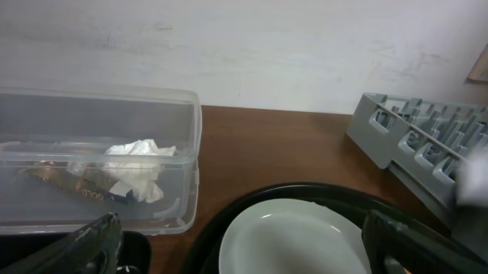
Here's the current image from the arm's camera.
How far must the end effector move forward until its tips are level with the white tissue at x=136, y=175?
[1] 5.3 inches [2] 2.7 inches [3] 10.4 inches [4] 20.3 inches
[1]
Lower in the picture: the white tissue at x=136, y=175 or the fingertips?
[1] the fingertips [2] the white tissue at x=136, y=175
[1]
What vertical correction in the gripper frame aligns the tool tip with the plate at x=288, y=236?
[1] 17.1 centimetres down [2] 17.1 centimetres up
[1]
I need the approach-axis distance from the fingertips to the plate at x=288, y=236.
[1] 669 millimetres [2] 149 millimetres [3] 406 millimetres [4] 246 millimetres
[2]
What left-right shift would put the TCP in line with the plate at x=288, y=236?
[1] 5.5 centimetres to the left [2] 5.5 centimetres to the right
[2]
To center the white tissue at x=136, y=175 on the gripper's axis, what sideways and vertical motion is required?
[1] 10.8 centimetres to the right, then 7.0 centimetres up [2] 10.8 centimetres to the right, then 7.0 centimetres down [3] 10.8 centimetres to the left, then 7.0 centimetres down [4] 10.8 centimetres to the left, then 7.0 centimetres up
[3]
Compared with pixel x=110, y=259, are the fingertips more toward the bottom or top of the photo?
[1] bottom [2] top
[2]
